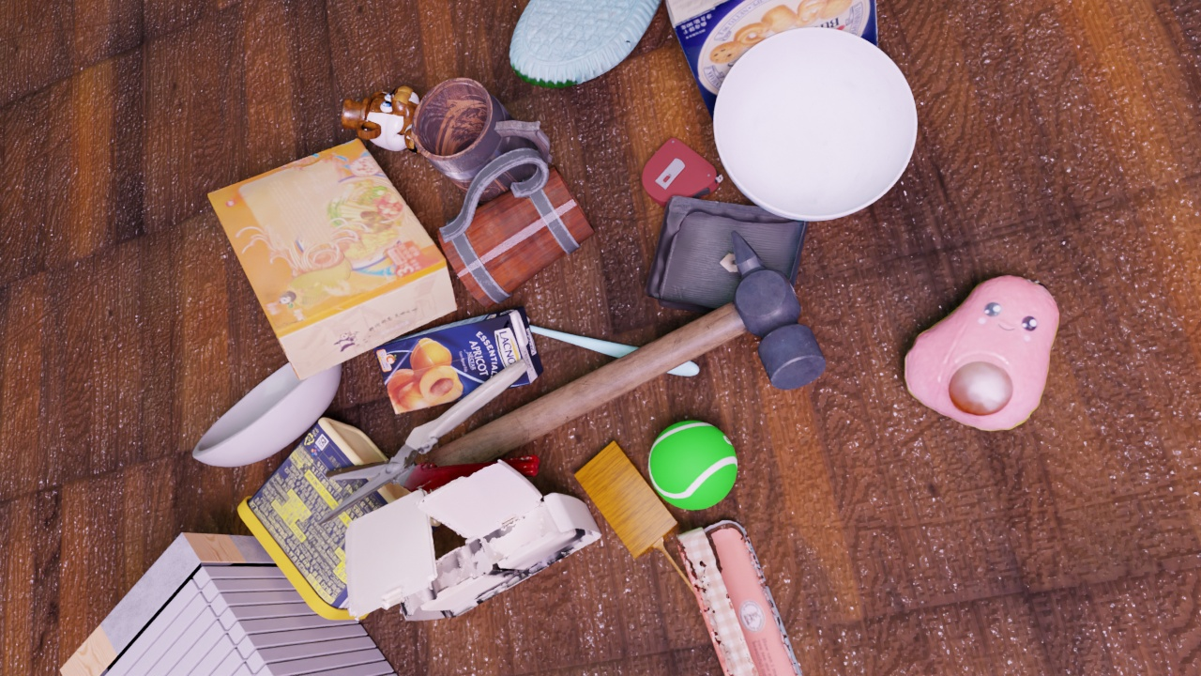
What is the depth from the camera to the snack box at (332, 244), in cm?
74.8
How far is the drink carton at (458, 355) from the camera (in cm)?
72.5
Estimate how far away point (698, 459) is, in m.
0.603
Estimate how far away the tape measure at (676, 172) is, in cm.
72.1
